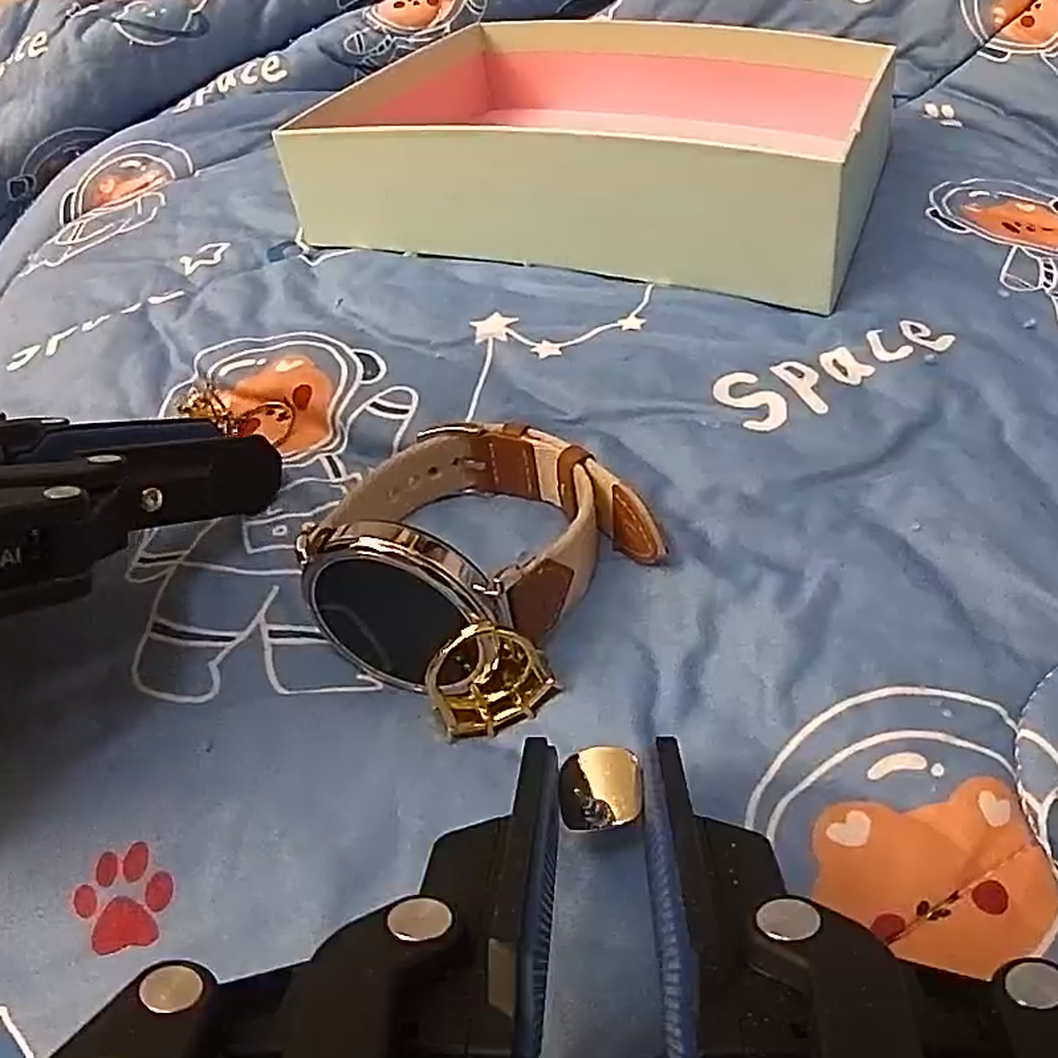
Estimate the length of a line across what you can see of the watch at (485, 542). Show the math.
Actual size: about 6.4 cm
Edges: (372, 675), (570, 443)
Size in the image = sqrt((570 - 372)^2 + (675 - 443)^2) = 305 px
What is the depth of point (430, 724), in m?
0.15
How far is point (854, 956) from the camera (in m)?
0.07
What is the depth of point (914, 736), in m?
0.14
